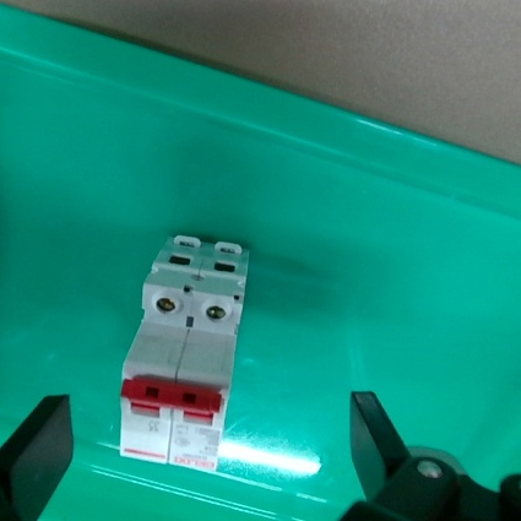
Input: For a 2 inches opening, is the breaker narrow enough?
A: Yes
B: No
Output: A
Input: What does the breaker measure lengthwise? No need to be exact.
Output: 3 inches
